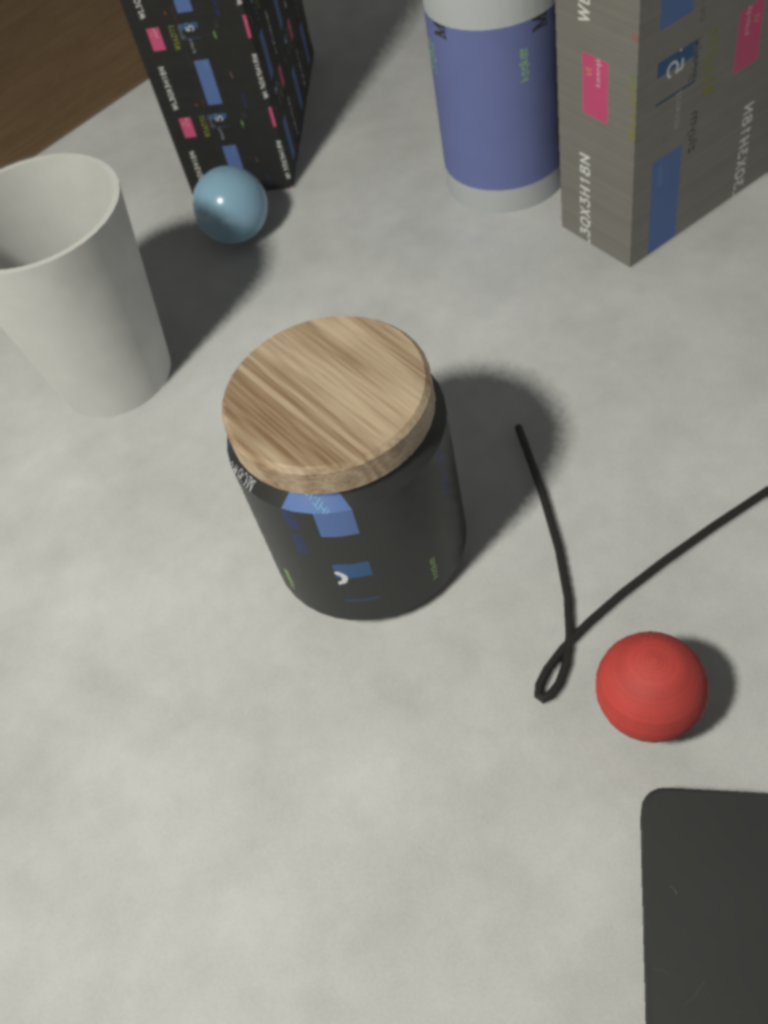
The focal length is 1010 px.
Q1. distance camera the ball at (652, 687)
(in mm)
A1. 346

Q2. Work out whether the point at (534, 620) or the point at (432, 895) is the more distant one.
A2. point at (534, 620)

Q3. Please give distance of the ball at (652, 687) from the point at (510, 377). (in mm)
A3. 196

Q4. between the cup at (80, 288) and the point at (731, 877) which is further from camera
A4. cup at (80, 288)

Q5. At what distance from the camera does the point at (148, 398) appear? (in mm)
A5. 524

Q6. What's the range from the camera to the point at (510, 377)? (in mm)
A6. 493

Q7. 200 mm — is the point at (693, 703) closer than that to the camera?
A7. no

